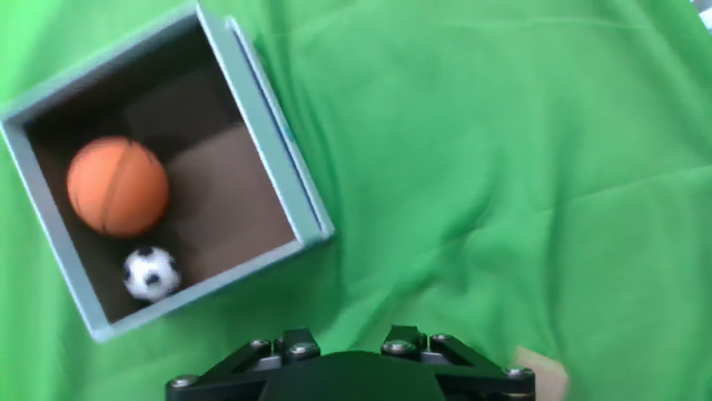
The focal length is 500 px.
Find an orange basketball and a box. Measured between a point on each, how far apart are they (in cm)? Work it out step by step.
Orange basketball: pixel (117, 179), depth ≈ 31.4 cm
Box: pixel (171, 90), depth ≈ 36.6 cm
Difference in the image plane ≈ 6.8 cm
Depth difference = 36.6 − 31.4 = 5.2 cm
Straight-line distance = √(difference in the image plane² + depth difference²) = √(6.8² + 5.2²) = 8.6 cm
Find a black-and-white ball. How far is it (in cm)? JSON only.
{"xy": [151, 276], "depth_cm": 33.6}
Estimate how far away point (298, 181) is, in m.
0.33
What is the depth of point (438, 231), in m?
0.35
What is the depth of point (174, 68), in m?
0.35
